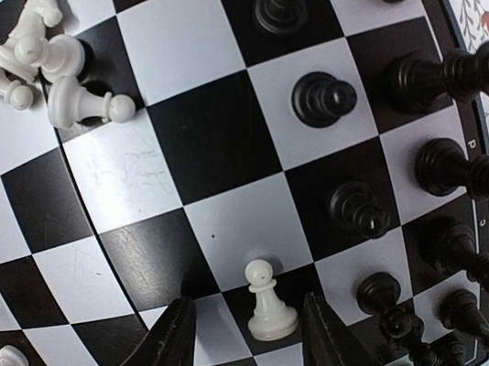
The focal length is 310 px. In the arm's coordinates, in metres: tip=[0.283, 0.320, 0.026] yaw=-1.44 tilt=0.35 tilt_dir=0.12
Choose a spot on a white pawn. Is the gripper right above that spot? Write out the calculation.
White pawn: pixel (275, 320)
Spot straight below the gripper: (247, 310)
Gap right in the picture ≈ 0.008 m
Gap up in the picture ≈ -0.001 m
Picture right, in the arm's axes = (cos(yaw), sin(yaw)) = (cos(-1.44), sin(-1.44)) = (0.130, -0.991)
Picture up, in the arm's axes = (-sin(yaw), cos(yaw)) = (0.991, 0.130)
Move = gap right * picture right + gap up * picture up = 0.008 * (0.130, -0.991) + (-0.001) * (0.991, 0.130) = (0.000, -0.008) m
New position = tip + move = (0.283, 0.320) + (0.000, -0.008) = (0.283, 0.312) m
Length of the move = sqrt(0.000^2 + (-0.008)^2) = 0.008 m
Lined up (within 0.02 m)? 0.008 < 0.02, so yes
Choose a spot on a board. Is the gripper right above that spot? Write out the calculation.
Board: pixel (93, 222)
Spot straight below the gripper: (247, 310)
Gap right in the picture ≈ -0.050 m
Gap up in the picture ≈ 0.030 m
Picture right, in the arm's axes = (cos(yaw), sin(yaw)) = (cos(-1.44), sin(-1.44)) = (0.130, -0.991)
Picture up, in the arm's axes = (-sin(yaw), cos(yaw)) = (0.991, 0.130)
Move = gap right * picture right + gap up * picture up = -0.050 * (0.130, -0.991) + 0.030 * (0.991, 0.130) = (0.023, 0.053) m
New position = tip + move = (0.283, 0.320) + (0.023, 0.053) = (0.306, 0.373) m
Length of the move = sqrt(0.023^2 + 0.053^2) = 0.058 m
Lined up (within 0.02 m)? 0.058 >= 0.02, so no
